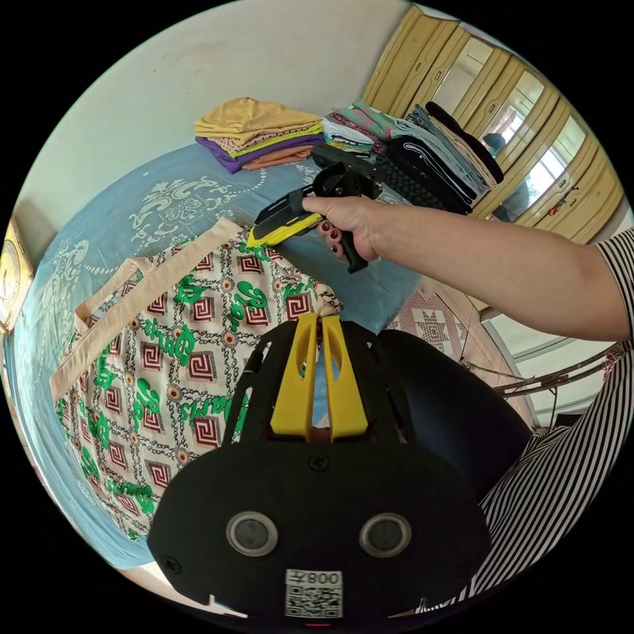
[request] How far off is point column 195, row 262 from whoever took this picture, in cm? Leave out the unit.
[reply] 24.5
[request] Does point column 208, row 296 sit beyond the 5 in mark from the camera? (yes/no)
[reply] yes
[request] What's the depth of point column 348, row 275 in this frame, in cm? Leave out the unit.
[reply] 31.7
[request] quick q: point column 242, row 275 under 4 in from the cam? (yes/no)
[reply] no
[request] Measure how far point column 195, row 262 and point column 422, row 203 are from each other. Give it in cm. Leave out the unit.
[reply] 73.1
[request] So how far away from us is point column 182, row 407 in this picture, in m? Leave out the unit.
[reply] 0.172
